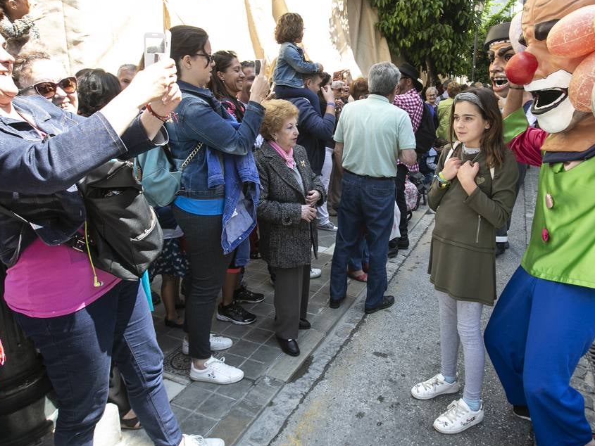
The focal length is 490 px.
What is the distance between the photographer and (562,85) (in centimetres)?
199

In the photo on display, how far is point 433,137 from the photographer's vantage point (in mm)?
5752

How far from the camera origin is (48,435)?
8.33 ft

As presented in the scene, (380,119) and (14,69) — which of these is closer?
(14,69)

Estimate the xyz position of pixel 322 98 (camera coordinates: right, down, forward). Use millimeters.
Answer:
(305, -1465, 5738)

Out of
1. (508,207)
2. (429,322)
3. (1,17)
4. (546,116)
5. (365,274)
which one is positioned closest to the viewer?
(546,116)

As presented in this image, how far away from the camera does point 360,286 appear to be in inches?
178

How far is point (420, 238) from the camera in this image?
235 inches

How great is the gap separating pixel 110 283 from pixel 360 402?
1.70 metres

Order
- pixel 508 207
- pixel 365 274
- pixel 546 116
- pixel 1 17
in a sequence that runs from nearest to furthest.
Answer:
pixel 546 116 → pixel 508 207 → pixel 1 17 → pixel 365 274

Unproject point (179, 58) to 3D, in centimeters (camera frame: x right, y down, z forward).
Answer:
(-62, -89, 269)

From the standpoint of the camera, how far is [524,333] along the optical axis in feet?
7.81

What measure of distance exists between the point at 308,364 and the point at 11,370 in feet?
5.64

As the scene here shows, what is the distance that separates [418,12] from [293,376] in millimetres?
9117

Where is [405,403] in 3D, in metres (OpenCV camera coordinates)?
(0.65, 1.07, 2.91)

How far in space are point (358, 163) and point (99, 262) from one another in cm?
244

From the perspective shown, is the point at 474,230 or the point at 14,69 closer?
the point at 474,230

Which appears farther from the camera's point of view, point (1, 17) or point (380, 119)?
point (380, 119)

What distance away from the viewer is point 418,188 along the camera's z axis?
723 centimetres

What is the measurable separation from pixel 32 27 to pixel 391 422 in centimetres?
323

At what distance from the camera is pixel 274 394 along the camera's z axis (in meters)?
3.03

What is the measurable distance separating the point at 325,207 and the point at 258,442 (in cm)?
406

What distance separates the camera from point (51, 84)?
310 centimetres
